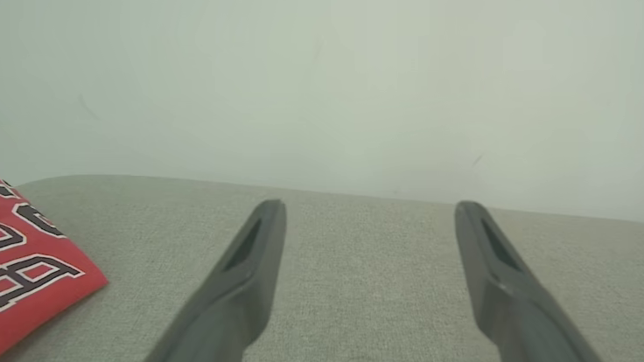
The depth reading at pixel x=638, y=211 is 68.0 centimeters.
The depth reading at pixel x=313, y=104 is 62.1 centimeters.
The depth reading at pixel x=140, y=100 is 62.1 centimeters.
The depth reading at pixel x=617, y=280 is 36.1 centimeters.
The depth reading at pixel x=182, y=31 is 58.6 centimeters.
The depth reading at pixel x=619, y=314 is 31.7 centimeters.
